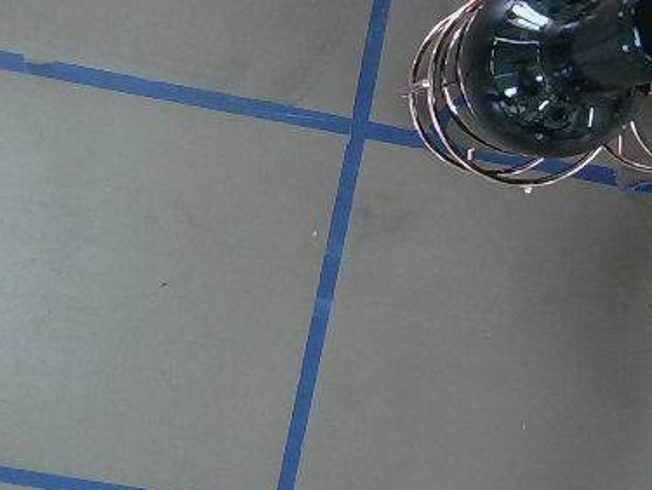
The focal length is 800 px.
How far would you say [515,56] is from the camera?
283 mm

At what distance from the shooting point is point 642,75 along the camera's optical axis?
0.212m

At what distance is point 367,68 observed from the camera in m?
0.448

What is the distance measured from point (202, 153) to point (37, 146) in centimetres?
9.2

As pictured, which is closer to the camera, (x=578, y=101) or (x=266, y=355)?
(x=578, y=101)

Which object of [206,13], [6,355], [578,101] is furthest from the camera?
[6,355]

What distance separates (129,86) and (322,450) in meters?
0.241

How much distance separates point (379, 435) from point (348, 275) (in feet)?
0.325

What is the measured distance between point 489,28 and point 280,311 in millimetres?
233

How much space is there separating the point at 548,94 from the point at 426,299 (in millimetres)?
211

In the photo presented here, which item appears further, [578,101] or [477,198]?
[477,198]

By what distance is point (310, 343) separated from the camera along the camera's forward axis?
47.5cm

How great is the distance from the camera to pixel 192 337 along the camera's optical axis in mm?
473

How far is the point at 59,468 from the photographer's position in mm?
485

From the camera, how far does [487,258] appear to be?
1.537 feet

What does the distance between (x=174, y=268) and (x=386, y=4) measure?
0.193 meters

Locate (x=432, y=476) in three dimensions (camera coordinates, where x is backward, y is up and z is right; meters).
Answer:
(-0.491, -0.140, 0.064)

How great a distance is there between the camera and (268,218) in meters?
0.462

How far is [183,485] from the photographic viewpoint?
489 mm

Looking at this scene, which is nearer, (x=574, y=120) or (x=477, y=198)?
(x=574, y=120)

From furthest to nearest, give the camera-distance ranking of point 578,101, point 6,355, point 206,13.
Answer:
point 6,355, point 206,13, point 578,101

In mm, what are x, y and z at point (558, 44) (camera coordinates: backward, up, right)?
(-264, 67, 78)

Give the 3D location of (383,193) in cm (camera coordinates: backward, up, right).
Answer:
(-46.1, 3.0, 3.3)
